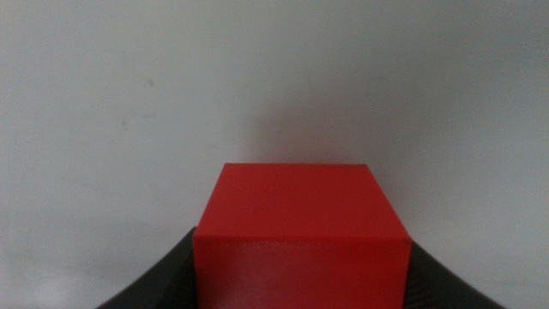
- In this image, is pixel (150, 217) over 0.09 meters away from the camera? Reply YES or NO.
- YES
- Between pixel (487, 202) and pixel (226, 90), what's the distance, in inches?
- 4.3 inches
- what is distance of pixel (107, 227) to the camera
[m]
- 0.173 meters
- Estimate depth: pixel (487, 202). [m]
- 0.150 meters
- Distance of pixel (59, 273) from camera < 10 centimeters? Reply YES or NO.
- NO
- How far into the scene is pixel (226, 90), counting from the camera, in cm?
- 14.6 centimeters
